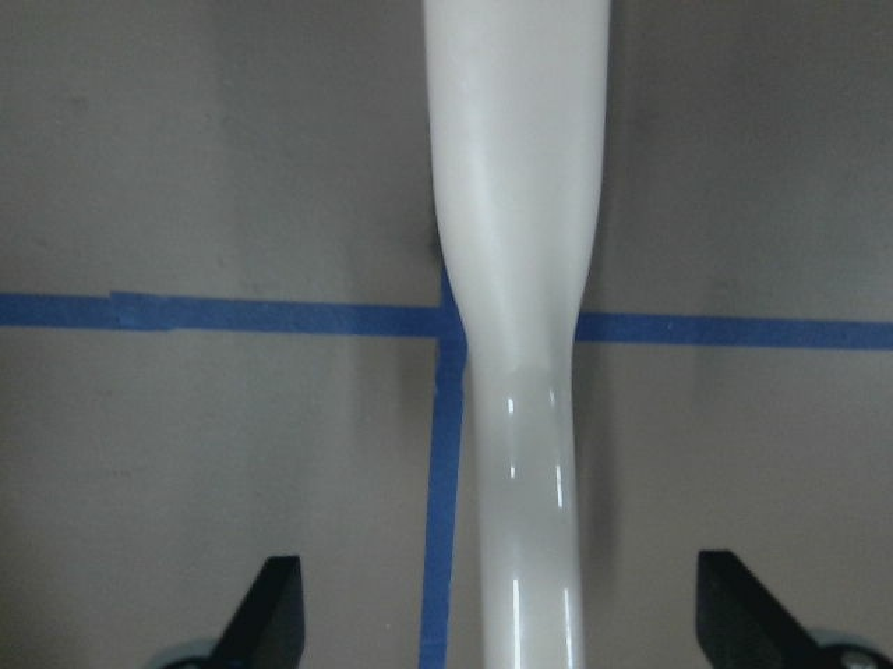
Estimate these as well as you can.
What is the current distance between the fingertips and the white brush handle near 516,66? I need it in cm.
11.7 centimetres
